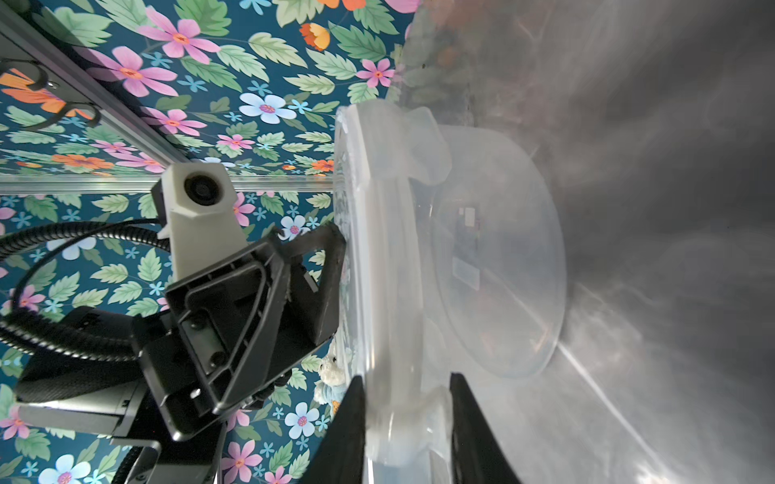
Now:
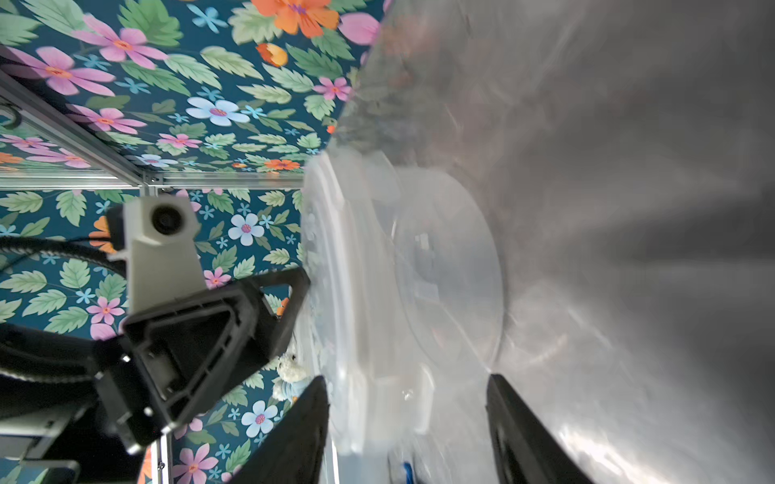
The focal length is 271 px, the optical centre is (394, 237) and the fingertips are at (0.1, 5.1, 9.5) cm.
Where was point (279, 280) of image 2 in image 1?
[312, 241]
